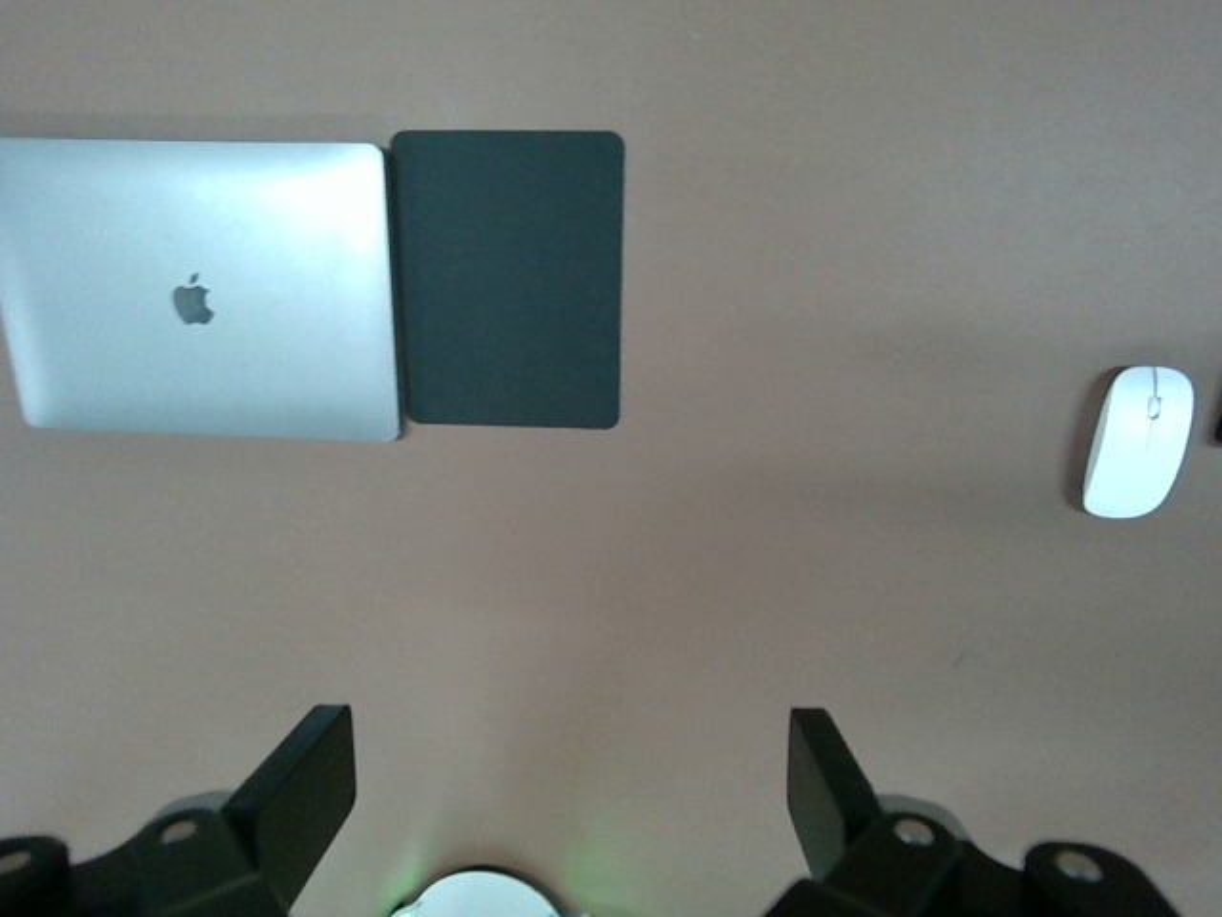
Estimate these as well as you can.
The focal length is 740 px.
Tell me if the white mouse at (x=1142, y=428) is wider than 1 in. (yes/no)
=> Yes.
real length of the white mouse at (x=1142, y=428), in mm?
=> Approximately 109 mm.
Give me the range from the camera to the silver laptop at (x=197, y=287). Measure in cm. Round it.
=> The silver laptop at (x=197, y=287) sits about 54 cm away.
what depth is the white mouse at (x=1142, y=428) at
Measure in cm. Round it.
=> Roughly 52 cm.
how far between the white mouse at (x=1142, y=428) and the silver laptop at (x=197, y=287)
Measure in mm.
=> It's about 685 mm.
